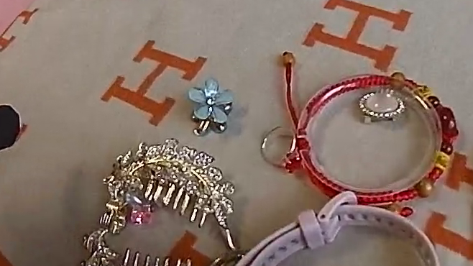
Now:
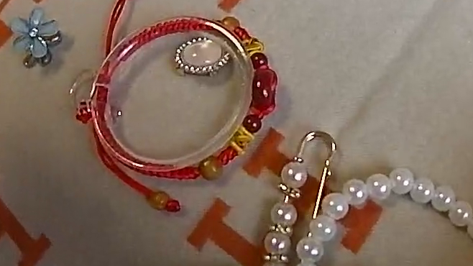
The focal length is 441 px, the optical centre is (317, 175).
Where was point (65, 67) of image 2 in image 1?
[247, 129]
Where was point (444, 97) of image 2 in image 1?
out of view
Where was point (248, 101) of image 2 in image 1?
[438, 133]
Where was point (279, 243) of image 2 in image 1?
out of view
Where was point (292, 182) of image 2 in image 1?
out of view
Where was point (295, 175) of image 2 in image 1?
out of view
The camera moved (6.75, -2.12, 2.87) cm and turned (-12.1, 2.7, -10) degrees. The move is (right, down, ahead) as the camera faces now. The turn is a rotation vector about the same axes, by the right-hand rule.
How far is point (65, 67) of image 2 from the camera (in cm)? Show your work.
Same point in image 1: (247, 129)
Lens distortion: too large to triangulate
Depth ≈ 15.0 cm
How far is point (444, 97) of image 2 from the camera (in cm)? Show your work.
Same point in image 1: out of view, so can't triangulate
Depth ≈ 14.6 cm
